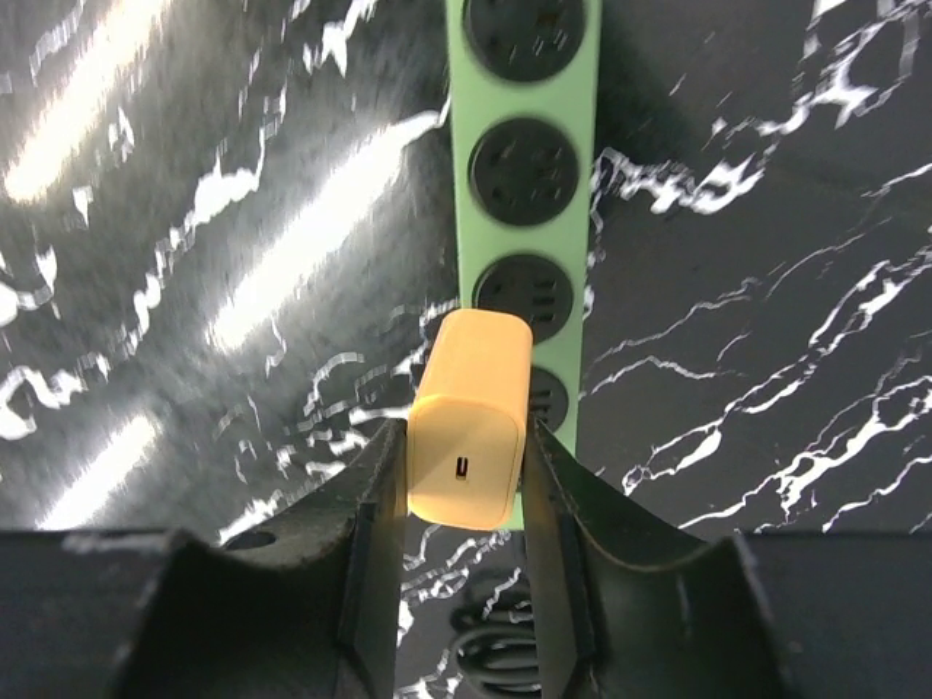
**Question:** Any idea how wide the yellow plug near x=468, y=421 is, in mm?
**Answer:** About 26 millimetres

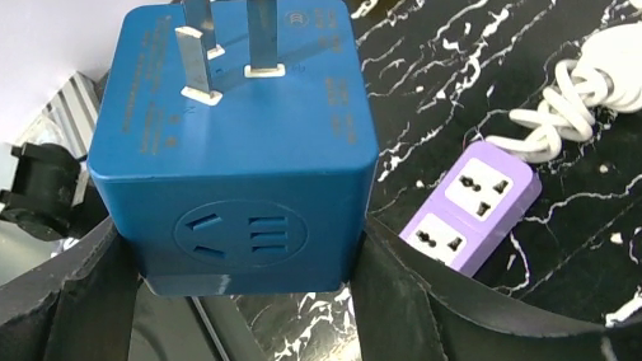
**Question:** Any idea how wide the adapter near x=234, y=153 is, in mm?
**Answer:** About 58 millimetres

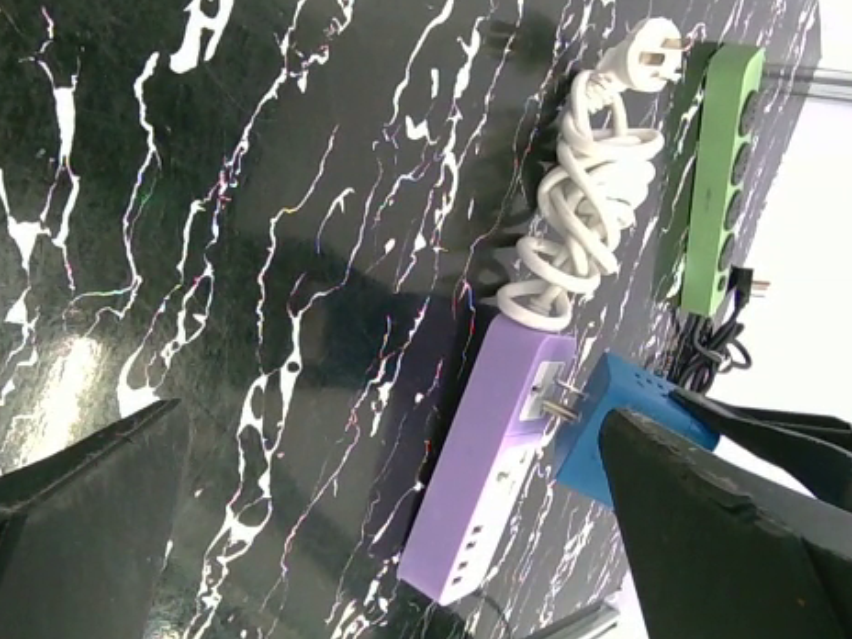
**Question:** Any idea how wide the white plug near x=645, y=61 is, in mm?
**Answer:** About 35 millimetres

